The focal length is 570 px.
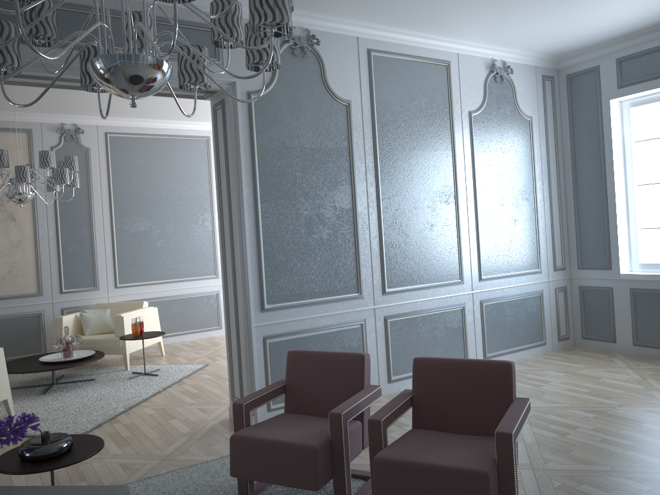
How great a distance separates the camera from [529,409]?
7.92 ft

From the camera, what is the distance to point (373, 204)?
13.9 feet

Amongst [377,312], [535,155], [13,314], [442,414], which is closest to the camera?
[442,414]

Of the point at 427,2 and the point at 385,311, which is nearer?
the point at 427,2

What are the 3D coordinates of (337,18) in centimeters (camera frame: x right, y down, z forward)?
(5, -155, 403)

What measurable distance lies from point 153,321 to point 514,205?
389 cm

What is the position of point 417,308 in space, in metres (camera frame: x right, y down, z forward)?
(0.68, 0.55, 4.45)

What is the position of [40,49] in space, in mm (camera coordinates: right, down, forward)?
(-963, -623, 1899)

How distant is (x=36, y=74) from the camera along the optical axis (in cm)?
310

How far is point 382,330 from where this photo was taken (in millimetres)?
4259

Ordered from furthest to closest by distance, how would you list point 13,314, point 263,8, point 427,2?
point 13,314 → point 427,2 → point 263,8

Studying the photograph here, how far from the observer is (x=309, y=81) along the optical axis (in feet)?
13.0

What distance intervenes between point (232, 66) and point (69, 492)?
261 centimetres

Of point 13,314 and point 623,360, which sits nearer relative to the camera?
point 623,360

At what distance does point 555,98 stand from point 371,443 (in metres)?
4.30

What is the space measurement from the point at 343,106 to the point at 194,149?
3658 mm

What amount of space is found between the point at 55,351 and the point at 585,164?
5487 millimetres

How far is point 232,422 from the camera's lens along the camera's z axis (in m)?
3.84

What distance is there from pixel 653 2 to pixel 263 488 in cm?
418

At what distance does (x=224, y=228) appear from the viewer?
3835 millimetres

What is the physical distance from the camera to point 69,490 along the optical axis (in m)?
2.03

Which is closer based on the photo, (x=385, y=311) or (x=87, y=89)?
(x=87, y=89)

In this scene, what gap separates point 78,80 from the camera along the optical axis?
325 cm
